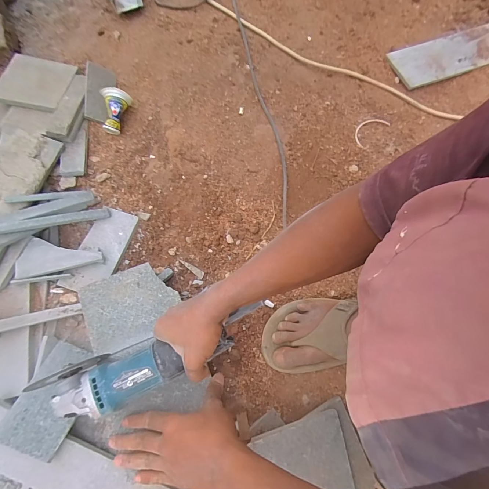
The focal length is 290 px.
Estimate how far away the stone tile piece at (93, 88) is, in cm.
69.0
